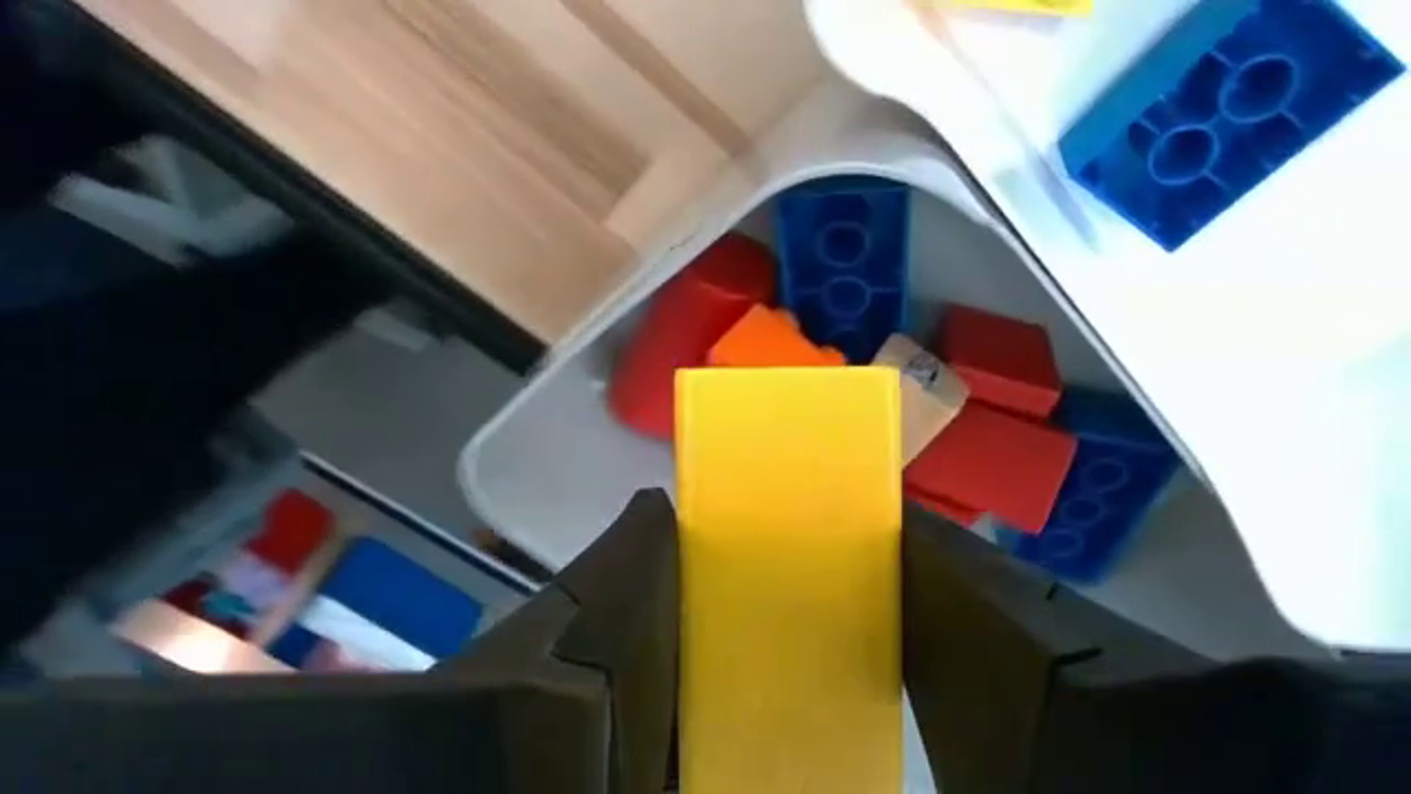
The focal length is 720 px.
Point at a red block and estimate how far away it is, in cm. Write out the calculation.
Pixel: (997, 351)
Endpoints: (936, 345), (1056, 376)
Span in the image = sqrt((1056 - 936)**2 + (376 - 345)**2) = 124 px
True span ~ 3.2 cm
Depth = focal length * true span / span in the image = 720 * 3.2 / 124 = 18.6 cm
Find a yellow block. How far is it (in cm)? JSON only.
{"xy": [785, 431], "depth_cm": 9.2}
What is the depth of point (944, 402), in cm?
19.0
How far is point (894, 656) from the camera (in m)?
0.090
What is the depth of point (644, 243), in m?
0.222
